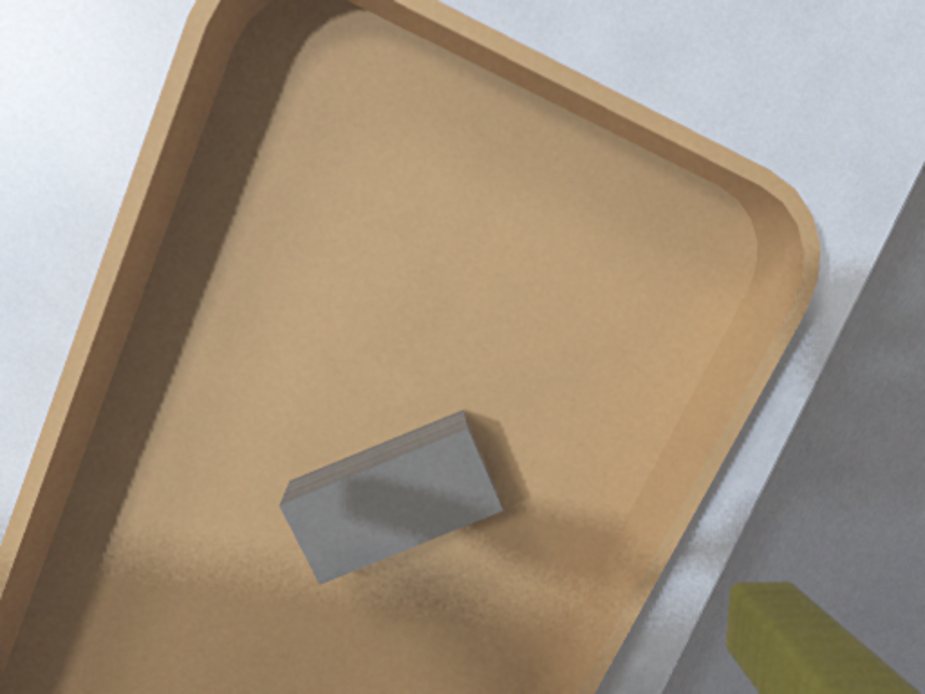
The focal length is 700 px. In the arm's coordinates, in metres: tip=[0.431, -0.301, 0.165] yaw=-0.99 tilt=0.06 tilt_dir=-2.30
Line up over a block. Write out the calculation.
Block: pixel (391, 497)
Where the gripper would land: (383, 404)
Gap right in the image ≈ 0.003 m
Gap up in the image ≈ -0.020 m
Image right, in the arm's axes = (cos(yaw), sin(yaw)) = (cos(-0.99), sin(-0.99)) = (0.549, -0.836)
Image up, in the arm's axes = (-sin(yaw), cos(yaw)) = (0.836, 0.549)
Move = gap right · image right + gap up · image up = 0.003 · (0.549, -0.836) + (-0.020) · (0.836, 0.549) = (-0.015, -0.013) m
Goal = tip + move = (0.431, -0.301) + (-0.015, -0.013) = (0.416, -0.314) m
Distance to move = √((-0.015)² + (-0.013)²) = 0.01985 m
Already lined up (within 0.02 m)? 0.01985 < 0.02, so yes
